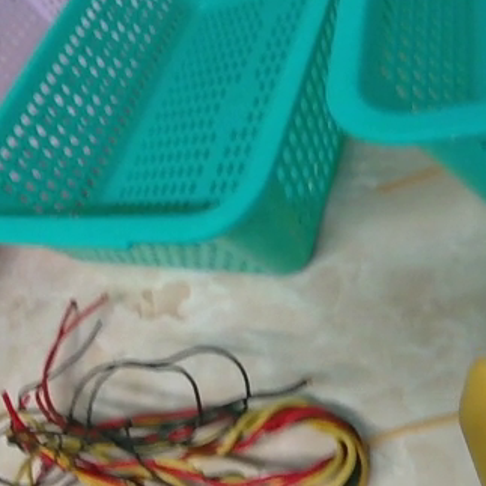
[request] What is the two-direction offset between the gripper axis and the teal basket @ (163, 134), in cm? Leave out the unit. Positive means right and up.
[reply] [-0.4, -11.5]
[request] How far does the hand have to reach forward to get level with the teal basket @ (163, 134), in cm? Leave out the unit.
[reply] 37.6
